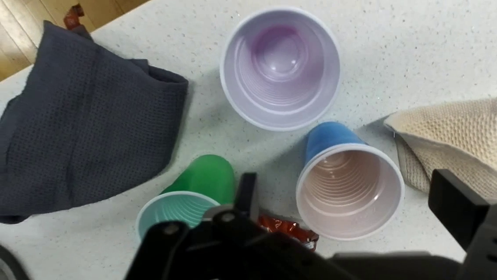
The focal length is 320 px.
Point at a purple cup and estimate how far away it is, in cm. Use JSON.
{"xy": [279, 62], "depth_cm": 34.9}
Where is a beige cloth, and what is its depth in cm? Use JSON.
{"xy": [490, 138], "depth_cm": 33.6}
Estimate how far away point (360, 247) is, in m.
0.450
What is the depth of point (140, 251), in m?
0.098
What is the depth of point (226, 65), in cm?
24.5
